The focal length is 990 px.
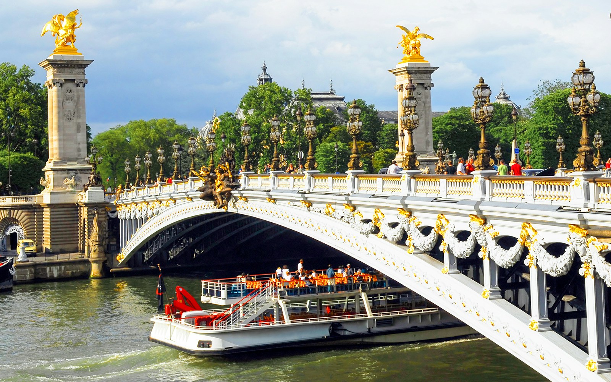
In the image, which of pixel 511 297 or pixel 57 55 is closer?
pixel 511 297

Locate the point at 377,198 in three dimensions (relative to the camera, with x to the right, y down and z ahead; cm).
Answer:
(176, 19, 2423)

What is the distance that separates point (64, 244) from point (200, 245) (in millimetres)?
9936

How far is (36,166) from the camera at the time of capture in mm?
76250

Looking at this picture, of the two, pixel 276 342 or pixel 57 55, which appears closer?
pixel 276 342

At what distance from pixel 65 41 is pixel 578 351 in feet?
179

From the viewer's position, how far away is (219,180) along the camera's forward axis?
130ft

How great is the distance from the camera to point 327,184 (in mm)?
28734

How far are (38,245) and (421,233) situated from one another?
141 ft

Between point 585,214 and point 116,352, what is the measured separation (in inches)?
838

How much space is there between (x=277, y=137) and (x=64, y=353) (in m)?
10.6

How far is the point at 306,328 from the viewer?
31.8 m

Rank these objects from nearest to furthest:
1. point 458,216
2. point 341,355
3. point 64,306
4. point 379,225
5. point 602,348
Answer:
point 602,348 < point 458,216 < point 379,225 < point 341,355 < point 64,306

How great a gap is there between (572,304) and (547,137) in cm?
4220

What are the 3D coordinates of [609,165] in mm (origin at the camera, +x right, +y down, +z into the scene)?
(7710, -645, 25203)

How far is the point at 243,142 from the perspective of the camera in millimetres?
39344

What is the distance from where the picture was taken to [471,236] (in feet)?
64.3

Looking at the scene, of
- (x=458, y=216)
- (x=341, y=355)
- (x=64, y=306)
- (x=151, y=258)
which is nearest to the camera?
(x=458, y=216)

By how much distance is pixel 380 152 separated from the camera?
2953 inches

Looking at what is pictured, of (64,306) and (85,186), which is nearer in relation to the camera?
(64,306)

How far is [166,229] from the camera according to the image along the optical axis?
5391 cm

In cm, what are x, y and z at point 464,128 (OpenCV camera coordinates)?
(1119, -443, 7000)

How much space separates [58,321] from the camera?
131 ft
